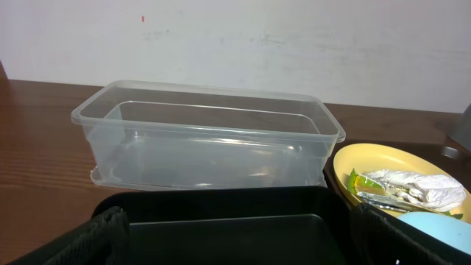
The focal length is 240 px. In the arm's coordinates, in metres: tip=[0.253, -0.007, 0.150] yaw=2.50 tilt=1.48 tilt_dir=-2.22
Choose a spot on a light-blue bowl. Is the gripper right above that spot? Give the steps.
Light-blue bowl: at (450, 230)
Spot straight below the gripper: below the image
Offset right in the image ≈ 0.237 m
Offset up in the image ≈ 0.094 m
Image right, in the arm's axes = (cos(yaw), sin(yaw)) = (cos(2.50), sin(2.50)) = (-0.801, 0.598)
Image up, in the arm's axes = (-sin(yaw), cos(yaw)) = (-0.598, -0.801)
Move = offset right × image right + offset up × image up = 0.237 × (-0.801, 0.598) + 0.094 × (-0.598, -0.801) = (-0.246, 0.066) m
Target = tip + move = (0.253, -0.007) + (-0.246, 0.066) = (0.007, 0.059) m
Length of the move = √((-0.246)² + 0.066²) = 0.255 m
Lined up (within 0.02 m)? 0.255 ≥ 0.02, so no
